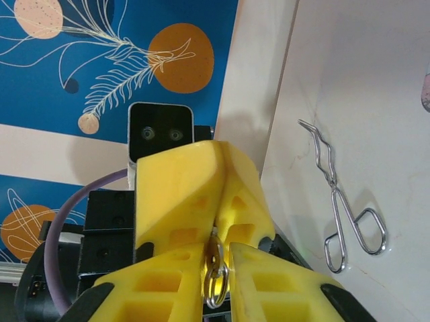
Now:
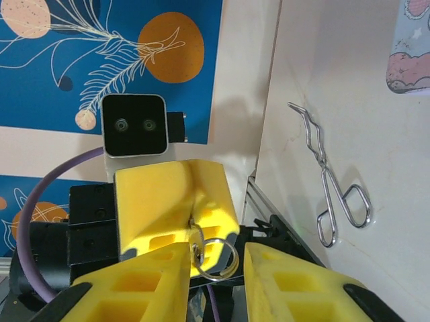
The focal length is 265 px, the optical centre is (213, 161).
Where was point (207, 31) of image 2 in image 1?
[218, 44]
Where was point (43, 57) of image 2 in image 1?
[51, 58]
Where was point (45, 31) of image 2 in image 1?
[56, 33]
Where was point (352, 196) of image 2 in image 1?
[365, 221]
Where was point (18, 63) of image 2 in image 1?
[26, 62]
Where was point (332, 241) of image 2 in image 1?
[341, 266]
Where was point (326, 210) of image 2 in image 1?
[335, 234]
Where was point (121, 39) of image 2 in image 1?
[132, 46]
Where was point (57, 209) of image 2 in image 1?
[50, 213]
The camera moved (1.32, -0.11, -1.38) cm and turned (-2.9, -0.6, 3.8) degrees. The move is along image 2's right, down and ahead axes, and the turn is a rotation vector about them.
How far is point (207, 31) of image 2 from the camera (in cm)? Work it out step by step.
In image 1: (218, 44)
Lens distortion: small
With the camera's turn undone = (218, 44) rotated by (2.9, 0.6, -3.8) degrees = (213, 27)
Shift in x = 213 - 207 = 6 px, too small to triangulate
Depth by eye ~ 63.7 cm
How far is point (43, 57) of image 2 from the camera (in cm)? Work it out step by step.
In image 1: (51, 58)
Lens distortion: small
With the camera's turn undone = (51, 58) rotated by (2.9, 0.6, -3.8) degrees = (45, 54)
Shift in y = 54 - 57 = -3 px, too small to triangulate
Depth by eye ~ 61.3 cm
